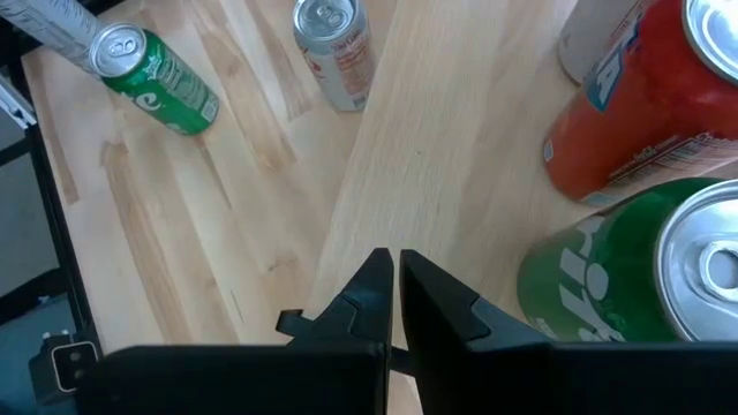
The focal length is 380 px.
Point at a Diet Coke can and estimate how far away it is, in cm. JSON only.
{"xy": [331, 27], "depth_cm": 30.2}
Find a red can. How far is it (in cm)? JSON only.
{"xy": [644, 131], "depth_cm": 13.6}
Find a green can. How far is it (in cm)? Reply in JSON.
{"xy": [140, 67], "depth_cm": 32.3}
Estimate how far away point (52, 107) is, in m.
0.472
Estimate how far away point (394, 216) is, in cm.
23.4
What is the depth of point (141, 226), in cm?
41.7
